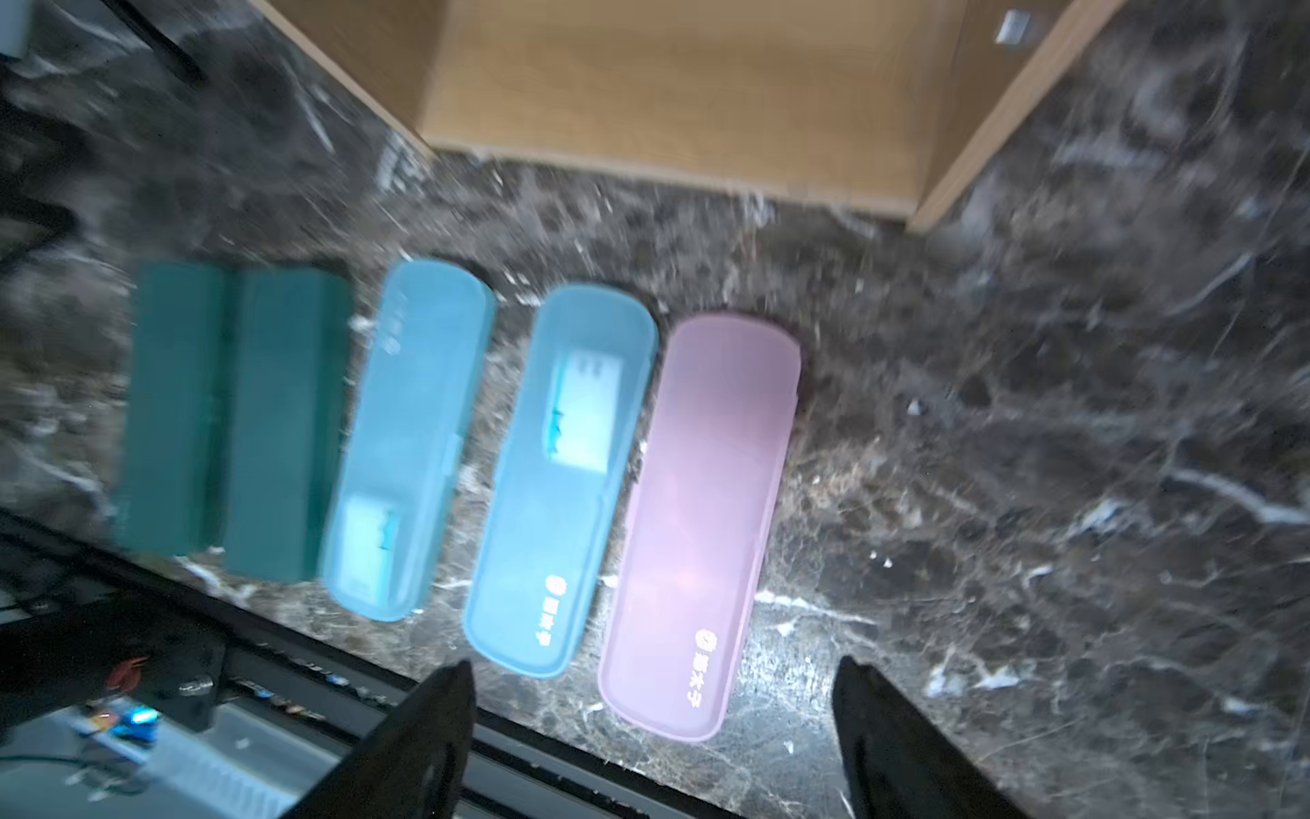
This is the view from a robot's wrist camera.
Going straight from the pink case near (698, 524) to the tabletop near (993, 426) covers 16.2 centimetres.
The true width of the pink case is 8.2 centimetres.
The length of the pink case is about 22.5 centimetres.
